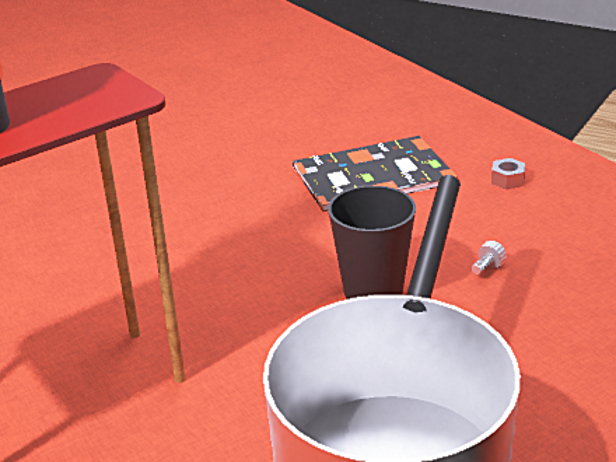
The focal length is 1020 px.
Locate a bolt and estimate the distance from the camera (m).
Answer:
(489, 256), 1.105 m

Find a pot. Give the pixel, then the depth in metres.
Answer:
[389, 409], 0.933 metres

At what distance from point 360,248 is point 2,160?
1.264ft

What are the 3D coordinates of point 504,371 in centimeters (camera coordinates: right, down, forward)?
(16.0, 11.4, 83.7)

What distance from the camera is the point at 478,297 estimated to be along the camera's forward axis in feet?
3.531

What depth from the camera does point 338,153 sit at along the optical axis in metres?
1.338

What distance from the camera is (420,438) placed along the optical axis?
90.0 cm

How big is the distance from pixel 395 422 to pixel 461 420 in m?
0.058

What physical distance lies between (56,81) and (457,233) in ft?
1.677

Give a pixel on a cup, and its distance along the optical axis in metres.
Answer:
(373, 249), 1.015 metres

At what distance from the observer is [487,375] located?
34.22 inches

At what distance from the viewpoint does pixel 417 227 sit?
3.923ft

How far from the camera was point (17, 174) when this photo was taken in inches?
53.25

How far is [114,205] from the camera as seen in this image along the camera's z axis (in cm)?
96.0

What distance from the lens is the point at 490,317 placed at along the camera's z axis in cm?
104.7

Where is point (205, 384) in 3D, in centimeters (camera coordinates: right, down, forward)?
(-9.8, 14.6, 98.0)
